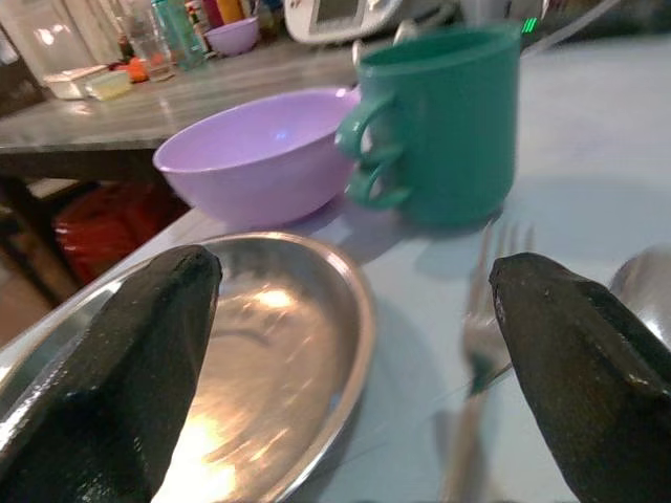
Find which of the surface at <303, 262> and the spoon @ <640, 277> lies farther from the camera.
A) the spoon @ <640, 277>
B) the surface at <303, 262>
B
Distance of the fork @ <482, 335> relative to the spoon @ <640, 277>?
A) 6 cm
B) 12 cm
A
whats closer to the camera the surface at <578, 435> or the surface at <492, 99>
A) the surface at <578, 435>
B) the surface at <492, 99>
A
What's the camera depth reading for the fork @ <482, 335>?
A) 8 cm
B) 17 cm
B
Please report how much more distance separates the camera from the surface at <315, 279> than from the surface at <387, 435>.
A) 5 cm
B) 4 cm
A
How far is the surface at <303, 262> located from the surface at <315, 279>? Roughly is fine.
1 cm
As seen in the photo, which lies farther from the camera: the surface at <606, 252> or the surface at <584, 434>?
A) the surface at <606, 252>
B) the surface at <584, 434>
A
